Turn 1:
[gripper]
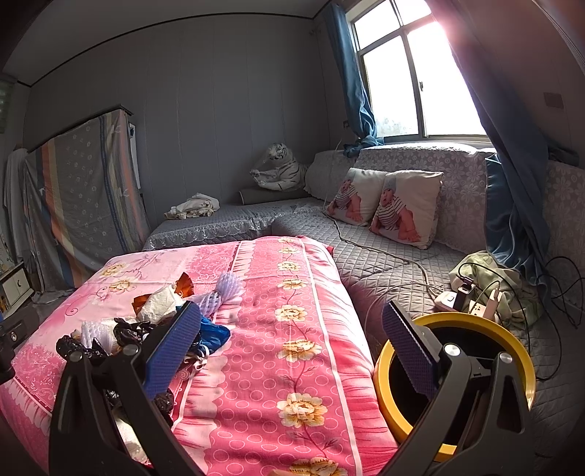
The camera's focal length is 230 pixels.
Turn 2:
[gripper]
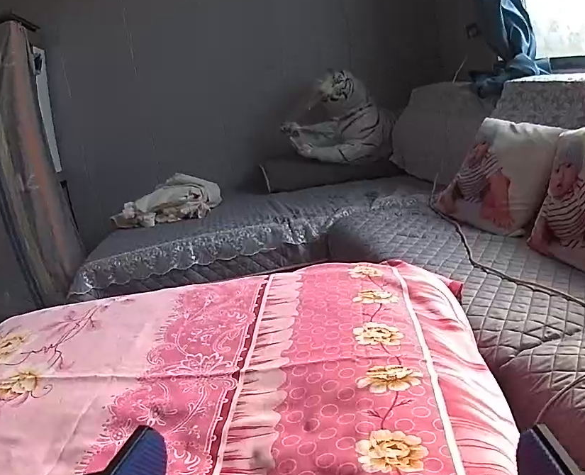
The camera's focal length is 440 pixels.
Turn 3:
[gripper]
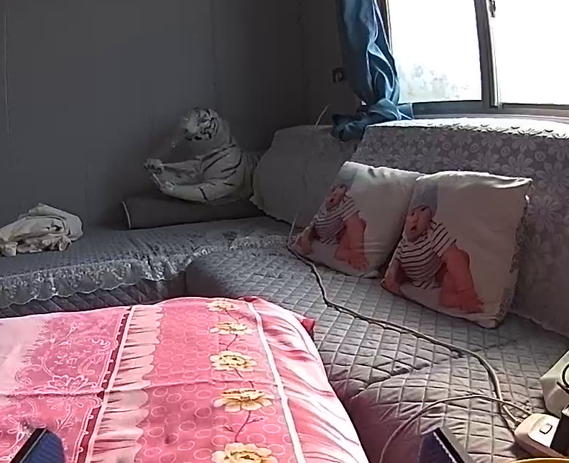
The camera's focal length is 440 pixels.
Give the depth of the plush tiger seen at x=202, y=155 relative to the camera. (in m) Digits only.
2.300
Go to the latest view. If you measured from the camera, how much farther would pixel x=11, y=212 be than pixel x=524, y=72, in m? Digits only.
0.513
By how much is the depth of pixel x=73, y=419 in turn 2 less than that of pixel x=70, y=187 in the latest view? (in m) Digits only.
1.801
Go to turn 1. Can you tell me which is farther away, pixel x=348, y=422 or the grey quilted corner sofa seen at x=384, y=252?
grey quilted corner sofa seen at x=384, y=252
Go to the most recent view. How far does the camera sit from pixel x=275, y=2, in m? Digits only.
2.587
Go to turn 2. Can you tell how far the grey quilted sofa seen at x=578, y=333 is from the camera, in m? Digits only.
0.597
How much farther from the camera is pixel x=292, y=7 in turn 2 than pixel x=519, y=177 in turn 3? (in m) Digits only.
1.273
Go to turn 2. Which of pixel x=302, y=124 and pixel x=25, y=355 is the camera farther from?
pixel x=302, y=124
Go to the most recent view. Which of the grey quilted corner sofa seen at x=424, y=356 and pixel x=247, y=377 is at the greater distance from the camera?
grey quilted corner sofa seen at x=424, y=356
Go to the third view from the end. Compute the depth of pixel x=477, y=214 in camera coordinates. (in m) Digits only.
0.724
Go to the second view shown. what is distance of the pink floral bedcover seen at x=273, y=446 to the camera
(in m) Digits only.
0.309
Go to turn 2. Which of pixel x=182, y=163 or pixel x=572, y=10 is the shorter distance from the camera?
pixel x=572, y=10
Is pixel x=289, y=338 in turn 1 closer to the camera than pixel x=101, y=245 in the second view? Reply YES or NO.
YES
